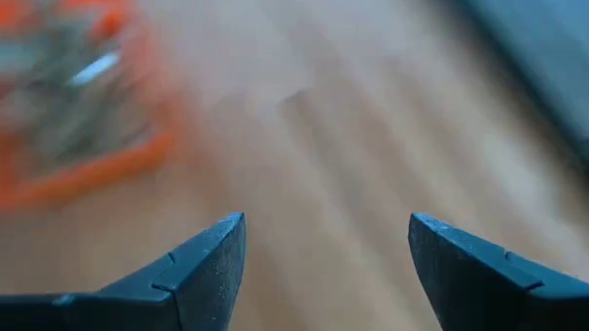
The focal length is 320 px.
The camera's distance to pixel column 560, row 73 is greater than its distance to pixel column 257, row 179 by 3.5 cm.
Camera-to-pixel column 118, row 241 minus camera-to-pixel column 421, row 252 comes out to 11.2 cm.
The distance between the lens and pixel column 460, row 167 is 24.8 cm.
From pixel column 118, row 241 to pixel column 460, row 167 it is 25.4 cm.
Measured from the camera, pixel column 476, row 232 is 23.4 cm away.
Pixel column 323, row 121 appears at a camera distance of 24.9 cm.
